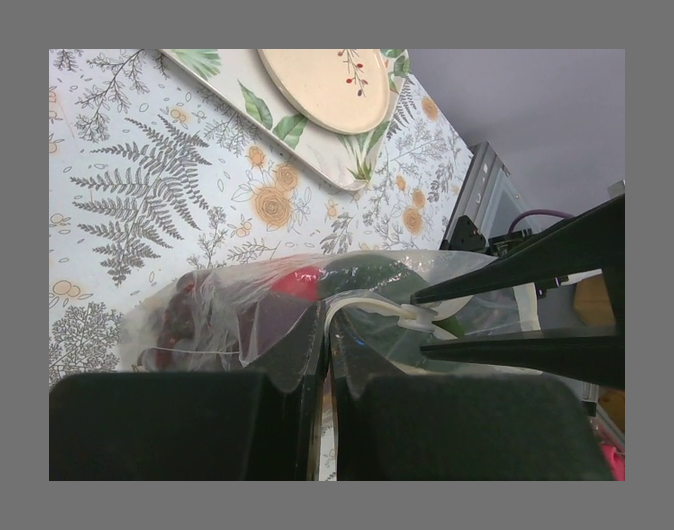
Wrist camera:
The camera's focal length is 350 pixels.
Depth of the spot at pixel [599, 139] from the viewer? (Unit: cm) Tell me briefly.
Roughly 58.1 cm.
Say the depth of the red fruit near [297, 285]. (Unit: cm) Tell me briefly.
17.1 cm or so.
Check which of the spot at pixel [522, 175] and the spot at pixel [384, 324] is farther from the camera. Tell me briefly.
The spot at pixel [522, 175].
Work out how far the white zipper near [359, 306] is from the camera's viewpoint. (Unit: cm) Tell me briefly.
Roughly 14.6 cm from the viewpoint.
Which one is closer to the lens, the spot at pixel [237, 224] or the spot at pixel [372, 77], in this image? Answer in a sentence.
The spot at pixel [237, 224] sits closer.
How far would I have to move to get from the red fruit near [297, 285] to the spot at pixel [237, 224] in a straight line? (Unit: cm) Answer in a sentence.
I get 19.6 cm.
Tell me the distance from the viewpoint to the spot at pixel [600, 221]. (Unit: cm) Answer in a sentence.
The spot at pixel [600, 221] sits about 9.8 cm away.
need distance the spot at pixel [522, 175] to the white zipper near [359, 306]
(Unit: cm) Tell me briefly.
Roughly 68.9 cm in a straight line.
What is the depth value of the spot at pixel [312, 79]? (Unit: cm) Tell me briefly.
About 41.5 cm from the camera.
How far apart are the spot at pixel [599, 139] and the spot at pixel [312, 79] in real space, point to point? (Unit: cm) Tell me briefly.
About 49.9 cm.
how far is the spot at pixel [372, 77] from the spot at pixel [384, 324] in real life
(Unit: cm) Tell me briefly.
Around 44.0 cm.
